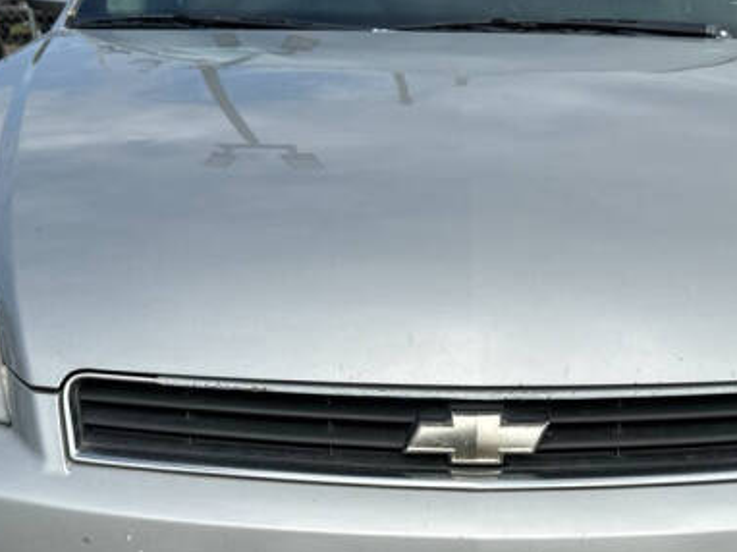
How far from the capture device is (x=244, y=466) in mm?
1243

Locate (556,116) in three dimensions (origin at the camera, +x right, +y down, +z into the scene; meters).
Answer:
(0.27, -0.22, 1.67)

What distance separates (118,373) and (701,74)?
3.67 feet

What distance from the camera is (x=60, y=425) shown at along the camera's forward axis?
1.28 metres

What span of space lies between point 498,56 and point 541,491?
38.3 inches

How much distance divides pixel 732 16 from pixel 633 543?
4.78 ft

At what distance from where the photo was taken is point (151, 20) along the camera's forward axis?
2.29 metres

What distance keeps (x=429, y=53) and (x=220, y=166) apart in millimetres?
594

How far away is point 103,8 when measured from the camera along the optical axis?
2374mm

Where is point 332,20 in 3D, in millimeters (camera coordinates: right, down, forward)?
(-63, -467, 2222)

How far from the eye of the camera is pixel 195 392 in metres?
1.27

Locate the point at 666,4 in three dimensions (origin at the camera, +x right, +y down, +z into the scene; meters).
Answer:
(0.58, -0.53, 2.33)

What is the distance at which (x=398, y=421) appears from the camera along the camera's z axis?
124cm

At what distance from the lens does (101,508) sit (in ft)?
4.00

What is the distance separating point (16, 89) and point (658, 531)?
1227 millimetres

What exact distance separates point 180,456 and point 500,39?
3.74 feet

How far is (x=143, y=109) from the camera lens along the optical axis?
1.73 metres

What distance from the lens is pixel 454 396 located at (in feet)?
4.01
